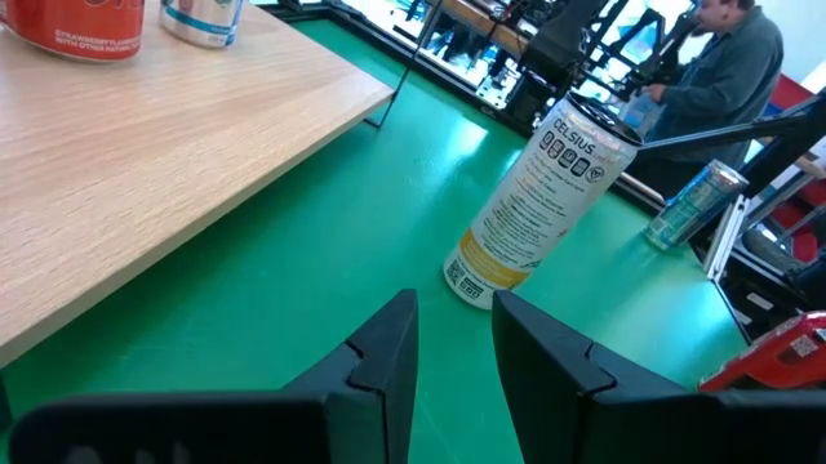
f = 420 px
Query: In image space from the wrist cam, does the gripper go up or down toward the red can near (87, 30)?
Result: up
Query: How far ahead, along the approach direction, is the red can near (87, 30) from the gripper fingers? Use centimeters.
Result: 15.1
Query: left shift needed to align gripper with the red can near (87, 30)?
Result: Yes
